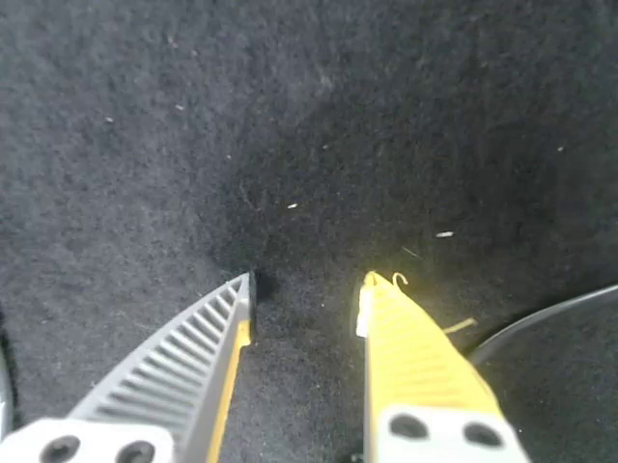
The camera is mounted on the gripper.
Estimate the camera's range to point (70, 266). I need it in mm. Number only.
112
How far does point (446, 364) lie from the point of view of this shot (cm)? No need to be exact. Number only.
9
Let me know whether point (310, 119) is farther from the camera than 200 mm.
no
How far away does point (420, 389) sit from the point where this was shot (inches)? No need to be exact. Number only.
3
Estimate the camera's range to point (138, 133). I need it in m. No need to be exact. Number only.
0.10
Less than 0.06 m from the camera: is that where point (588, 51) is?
no
